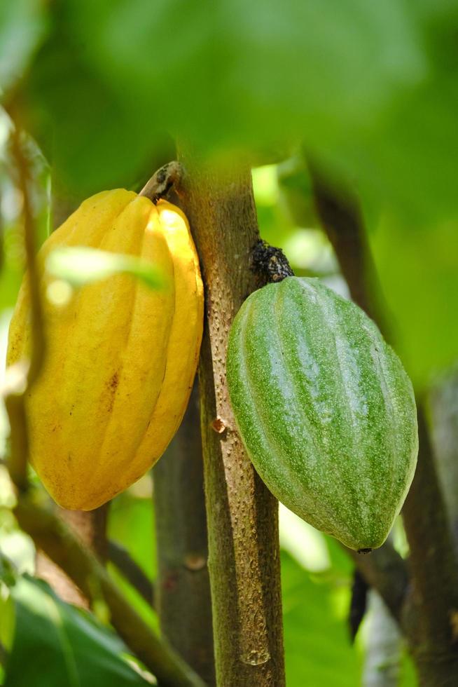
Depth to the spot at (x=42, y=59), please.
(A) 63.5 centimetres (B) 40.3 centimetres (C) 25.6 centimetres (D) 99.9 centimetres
B

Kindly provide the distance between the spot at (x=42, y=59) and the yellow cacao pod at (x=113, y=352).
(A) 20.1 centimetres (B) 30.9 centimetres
B

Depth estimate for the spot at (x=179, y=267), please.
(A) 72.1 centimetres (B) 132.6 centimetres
A

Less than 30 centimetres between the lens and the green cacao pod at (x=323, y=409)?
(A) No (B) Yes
A

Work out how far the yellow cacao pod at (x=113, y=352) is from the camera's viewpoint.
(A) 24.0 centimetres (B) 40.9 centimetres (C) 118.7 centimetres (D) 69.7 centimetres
D

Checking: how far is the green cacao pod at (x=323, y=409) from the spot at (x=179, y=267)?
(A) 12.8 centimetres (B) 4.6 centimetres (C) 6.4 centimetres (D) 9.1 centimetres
A

